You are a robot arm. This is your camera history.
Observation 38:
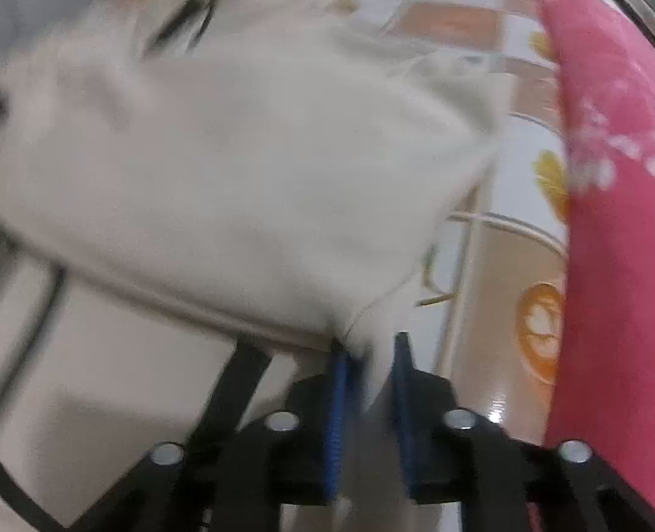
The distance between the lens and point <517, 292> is 6in.
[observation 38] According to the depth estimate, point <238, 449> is 3in from the camera.
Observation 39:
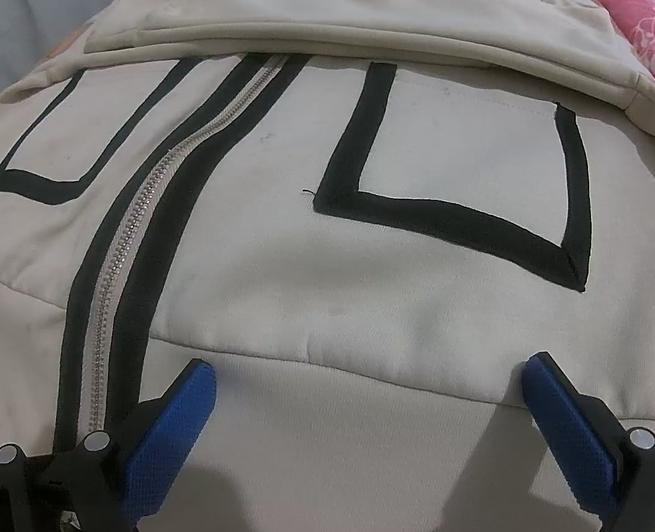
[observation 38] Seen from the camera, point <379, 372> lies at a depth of 4in.
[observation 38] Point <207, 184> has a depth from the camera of 6in.
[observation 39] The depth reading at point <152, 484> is 3in.
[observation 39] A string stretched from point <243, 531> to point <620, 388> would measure 5in.
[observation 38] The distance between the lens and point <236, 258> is 6in.
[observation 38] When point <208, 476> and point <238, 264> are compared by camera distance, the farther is point <238, 264>.
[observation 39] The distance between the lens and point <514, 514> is 4in.
